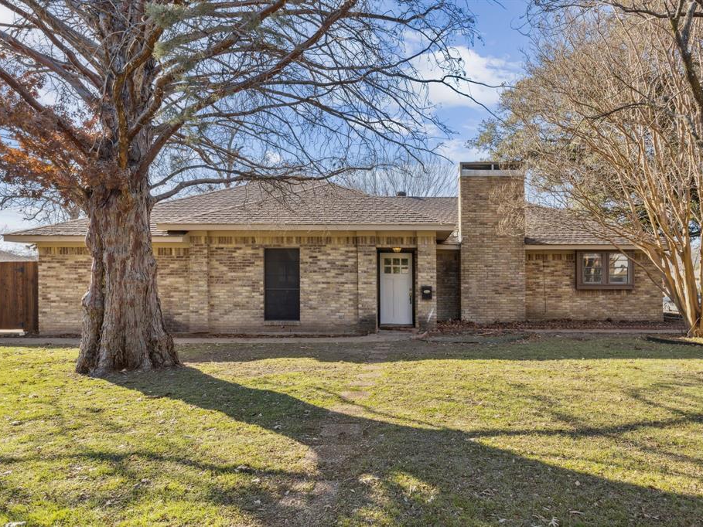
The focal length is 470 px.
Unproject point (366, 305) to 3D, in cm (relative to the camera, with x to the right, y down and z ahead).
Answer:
(39, 112, 1241)

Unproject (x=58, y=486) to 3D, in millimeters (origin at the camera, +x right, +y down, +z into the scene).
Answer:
(-2152, 1639, 3432)

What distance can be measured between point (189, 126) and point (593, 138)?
9.15m

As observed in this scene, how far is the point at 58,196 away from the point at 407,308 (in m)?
9.25

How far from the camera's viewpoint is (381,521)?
2955 mm

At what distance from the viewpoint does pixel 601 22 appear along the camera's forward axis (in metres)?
9.59

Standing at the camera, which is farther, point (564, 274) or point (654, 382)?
point (564, 274)

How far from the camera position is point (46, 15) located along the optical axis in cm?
570

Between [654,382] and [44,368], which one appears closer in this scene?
[654,382]

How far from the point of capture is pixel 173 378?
7.00m

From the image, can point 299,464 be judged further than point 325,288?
No

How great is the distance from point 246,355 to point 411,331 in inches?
197

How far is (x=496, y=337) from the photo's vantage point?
37.7 feet

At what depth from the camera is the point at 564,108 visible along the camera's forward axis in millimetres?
10559

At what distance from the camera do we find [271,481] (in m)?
3.51

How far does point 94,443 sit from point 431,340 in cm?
795

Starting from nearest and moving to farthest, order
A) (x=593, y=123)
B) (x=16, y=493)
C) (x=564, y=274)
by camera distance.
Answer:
(x=16, y=493), (x=593, y=123), (x=564, y=274)

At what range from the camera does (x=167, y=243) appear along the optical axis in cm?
1235

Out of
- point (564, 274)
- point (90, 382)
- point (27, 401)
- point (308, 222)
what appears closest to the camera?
point (27, 401)

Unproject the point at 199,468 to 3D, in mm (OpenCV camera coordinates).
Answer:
(-1215, 1638, 3729)

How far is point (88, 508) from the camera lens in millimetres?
3118

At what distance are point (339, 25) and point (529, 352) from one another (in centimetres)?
678

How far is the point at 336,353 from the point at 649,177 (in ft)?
25.9
